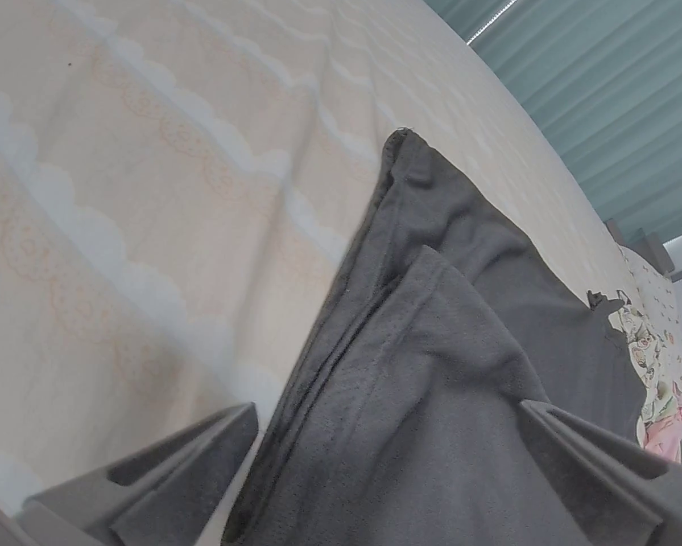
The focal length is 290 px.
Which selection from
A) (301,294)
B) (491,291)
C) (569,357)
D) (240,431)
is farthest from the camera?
(569,357)

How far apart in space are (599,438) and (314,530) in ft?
0.317

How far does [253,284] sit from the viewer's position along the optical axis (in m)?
0.117

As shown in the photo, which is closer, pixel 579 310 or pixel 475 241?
pixel 475 241

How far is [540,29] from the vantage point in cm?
92.1

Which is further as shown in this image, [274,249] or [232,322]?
[274,249]

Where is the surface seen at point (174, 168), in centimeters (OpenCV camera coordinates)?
(-7.2, -4.3, 11.5)

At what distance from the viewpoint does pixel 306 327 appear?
0.123 meters

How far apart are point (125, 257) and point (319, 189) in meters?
0.098

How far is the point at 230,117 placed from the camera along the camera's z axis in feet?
0.464

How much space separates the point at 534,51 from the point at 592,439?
167.9cm

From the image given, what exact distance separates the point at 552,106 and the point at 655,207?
95.4cm

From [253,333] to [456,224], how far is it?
0.557 ft

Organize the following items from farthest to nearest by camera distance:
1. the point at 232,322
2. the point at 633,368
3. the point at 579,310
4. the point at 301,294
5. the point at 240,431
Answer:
1. the point at 633,368
2. the point at 579,310
3. the point at 301,294
4. the point at 232,322
5. the point at 240,431

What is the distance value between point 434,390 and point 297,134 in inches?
6.39

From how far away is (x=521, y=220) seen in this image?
32.5 cm

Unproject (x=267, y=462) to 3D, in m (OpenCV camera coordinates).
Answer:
(-0.027, 0.065, 0.093)

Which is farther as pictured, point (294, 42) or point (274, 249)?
point (294, 42)

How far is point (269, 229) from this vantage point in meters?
0.130

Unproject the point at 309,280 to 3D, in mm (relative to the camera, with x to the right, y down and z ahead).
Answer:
(-14, 3, 133)

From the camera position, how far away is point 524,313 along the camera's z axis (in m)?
0.221

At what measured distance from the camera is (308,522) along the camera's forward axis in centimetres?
8.6

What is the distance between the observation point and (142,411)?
0.261 ft
